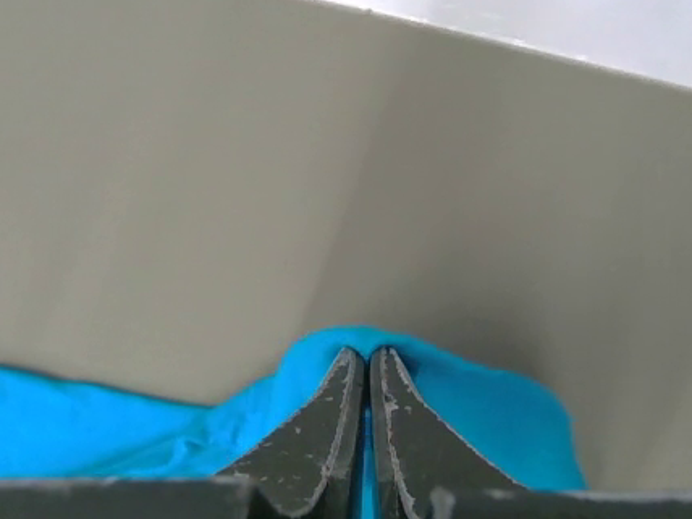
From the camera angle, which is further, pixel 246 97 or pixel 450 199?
pixel 246 97

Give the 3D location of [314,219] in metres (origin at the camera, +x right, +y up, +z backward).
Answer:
(-0.015, 0.020, -0.317)

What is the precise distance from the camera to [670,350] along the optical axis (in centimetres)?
26.5

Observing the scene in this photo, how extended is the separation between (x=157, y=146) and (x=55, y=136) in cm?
6.5

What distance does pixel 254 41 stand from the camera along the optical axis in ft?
1.13

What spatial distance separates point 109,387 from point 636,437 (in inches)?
10.06

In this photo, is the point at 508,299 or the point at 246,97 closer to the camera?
the point at 508,299

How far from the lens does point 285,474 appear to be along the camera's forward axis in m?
0.08

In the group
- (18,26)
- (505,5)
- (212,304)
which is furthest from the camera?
(18,26)

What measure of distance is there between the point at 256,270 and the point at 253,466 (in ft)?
0.80

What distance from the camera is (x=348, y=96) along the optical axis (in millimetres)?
324

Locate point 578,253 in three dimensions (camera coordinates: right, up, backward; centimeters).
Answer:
(10.6, 0.3, -28.2)

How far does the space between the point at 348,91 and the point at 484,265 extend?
113 millimetres

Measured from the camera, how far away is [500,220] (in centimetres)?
29.4

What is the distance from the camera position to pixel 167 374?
0.32 m

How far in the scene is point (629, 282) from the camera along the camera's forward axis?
0.27m

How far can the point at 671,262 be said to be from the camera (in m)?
0.27

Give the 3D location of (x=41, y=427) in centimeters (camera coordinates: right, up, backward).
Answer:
(-15.7, -8.7, -33.4)

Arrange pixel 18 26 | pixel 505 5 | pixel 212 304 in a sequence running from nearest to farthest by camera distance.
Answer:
pixel 505 5, pixel 212 304, pixel 18 26

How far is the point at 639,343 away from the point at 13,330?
12.54 inches

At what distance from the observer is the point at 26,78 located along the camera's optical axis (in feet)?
1.24

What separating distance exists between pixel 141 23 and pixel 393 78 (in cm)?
15.2

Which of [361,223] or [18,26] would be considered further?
[18,26]
